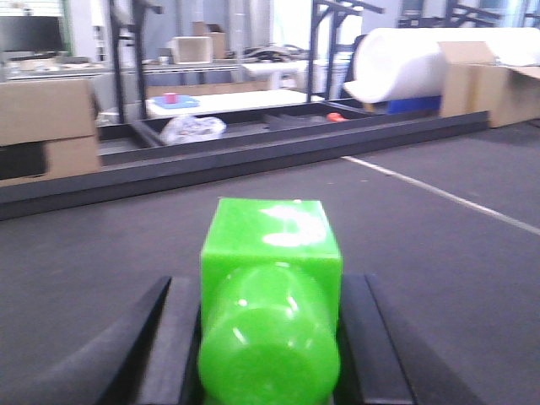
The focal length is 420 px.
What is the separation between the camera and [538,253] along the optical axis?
742 mm

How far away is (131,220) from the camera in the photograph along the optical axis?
2.835 feet

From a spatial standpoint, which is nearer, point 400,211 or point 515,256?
point 515,256

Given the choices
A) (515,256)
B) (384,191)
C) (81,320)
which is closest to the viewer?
(81,320)

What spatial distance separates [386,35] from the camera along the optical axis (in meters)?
1.68

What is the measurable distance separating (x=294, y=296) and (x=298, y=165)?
111.5 centimetres

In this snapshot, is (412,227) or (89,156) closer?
(412,227)

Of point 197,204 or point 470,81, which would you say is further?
point 470,81

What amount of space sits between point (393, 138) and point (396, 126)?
40mm

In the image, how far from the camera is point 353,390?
0.265ft

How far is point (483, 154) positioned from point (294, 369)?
1.39 m

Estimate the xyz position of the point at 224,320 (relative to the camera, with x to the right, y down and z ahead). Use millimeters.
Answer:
(-7, 28, 86)

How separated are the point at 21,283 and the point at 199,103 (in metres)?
1.70

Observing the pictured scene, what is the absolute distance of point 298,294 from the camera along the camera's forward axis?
0.296 feet

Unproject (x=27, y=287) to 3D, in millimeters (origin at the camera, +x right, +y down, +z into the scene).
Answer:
(-357, 158, 644)

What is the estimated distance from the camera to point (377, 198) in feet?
3.21

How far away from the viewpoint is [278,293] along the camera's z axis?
89 millimetres

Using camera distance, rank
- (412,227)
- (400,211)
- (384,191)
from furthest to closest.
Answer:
(384,191) → (400,211) → (412,227)

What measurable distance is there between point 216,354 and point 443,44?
5.852 feet

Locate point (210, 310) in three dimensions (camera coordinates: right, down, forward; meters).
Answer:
(-0.011, 0.029, 0.094)

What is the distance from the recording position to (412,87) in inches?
66.75

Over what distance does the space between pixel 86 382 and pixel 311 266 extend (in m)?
0.05

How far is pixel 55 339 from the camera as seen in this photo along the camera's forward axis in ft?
1.77
